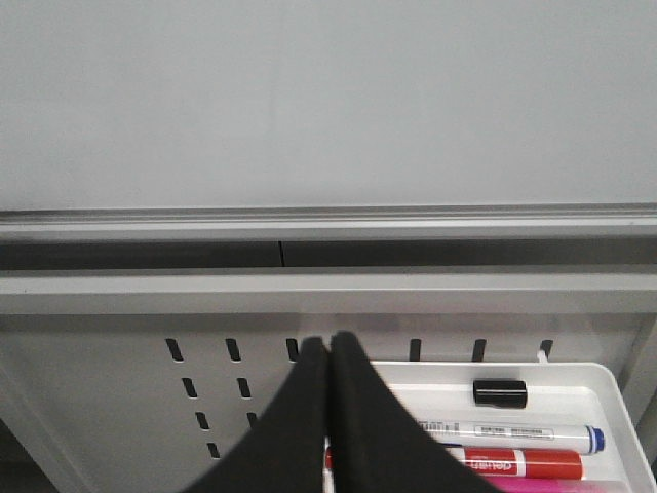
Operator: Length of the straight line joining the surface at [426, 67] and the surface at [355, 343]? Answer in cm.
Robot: 14.2 cm.
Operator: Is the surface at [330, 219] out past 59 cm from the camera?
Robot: No.
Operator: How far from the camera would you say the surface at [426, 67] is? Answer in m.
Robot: 0.209 m.
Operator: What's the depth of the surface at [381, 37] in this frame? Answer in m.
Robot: 0.203 m.
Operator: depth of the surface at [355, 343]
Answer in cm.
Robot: 10.7 cm.
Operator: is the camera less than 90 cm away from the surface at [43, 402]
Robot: Yes.
